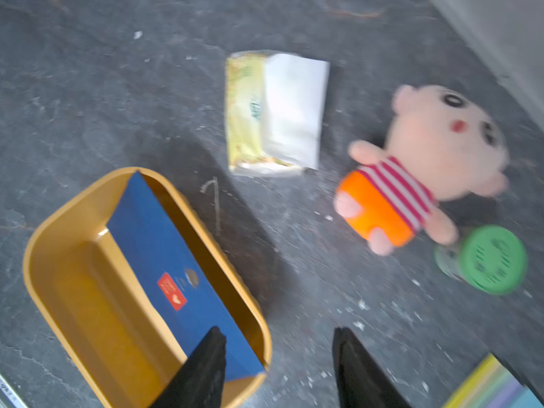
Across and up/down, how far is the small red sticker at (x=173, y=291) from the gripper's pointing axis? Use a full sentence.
The sideways and vertical offset from the gripper's axis to the small red sticker at (x=173, y=291) is 123 mm to the left and 101 mm down.
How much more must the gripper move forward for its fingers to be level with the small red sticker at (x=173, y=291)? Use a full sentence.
The fingertips would come level with the small red sticker at (x=173, y=291) after a forward move of 121 mm.
